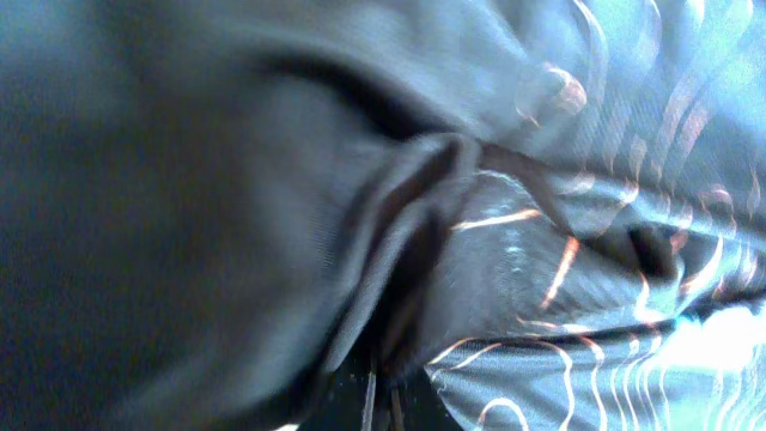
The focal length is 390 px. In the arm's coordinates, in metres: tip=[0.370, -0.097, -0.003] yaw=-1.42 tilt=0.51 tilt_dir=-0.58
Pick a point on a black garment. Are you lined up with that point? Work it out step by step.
Black garment: pixel (402, 180)
Going straight down, the gripper lands at: (371, 343)
Offset right in the picture ~ 0.010 m
Offset up in the picture ~ 0.043 m
Picture right, in the arm's axes = (cos(yaw), sin(yaw)) = (cos(-1.42), sin(-1.42)) = (0.150, -0.989)
Picture up, in the arm's axes = (-sin(yaw), cos(yaw)) = (0.989, 0.150)
Move = offset right * picture right + offset up * picture up = 0.010 * (0.150, -0.989) + 0.043 * (0.989, 0.150) = (0.044, -0.003) m
Goal = tip + move = (0.370, -0.097) + (0.044, -0.003) = (0.414, -0.100) m
Length of the move = sqrt(0.044**2 + (-0.003)**2) = 0.044 m
Lined up (within 0.02 m)? 0.044 >= 0.02, so no
